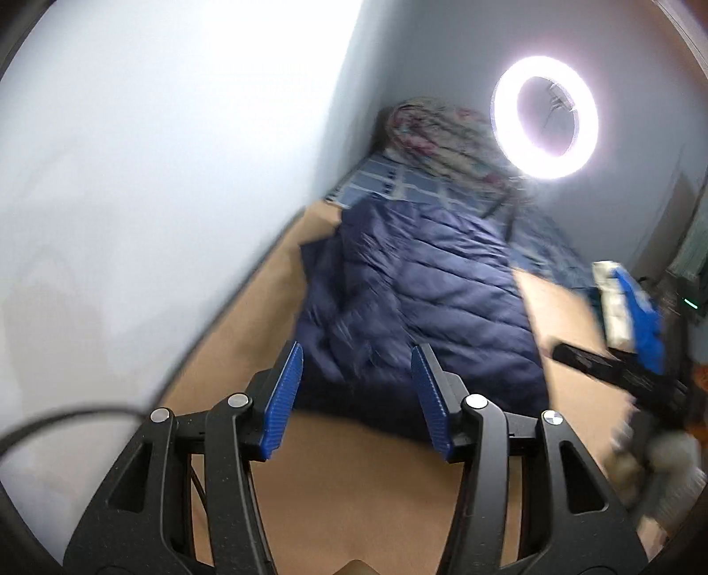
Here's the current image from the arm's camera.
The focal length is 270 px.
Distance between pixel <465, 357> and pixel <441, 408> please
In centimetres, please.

It comes to 20.9 cm.

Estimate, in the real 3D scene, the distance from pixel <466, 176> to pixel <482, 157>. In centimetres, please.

Best guess: 10.7 cm.

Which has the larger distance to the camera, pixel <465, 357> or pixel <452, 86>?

My answer is pixel <452, 86>.

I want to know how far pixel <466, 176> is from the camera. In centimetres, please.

About 97.2 cm.

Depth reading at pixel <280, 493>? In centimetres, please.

15.3 cm or so.

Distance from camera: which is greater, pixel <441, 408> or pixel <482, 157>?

My answer is pixel <482, 157>.

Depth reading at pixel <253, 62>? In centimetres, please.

Roughly 14.1 cm from the viewpoint.

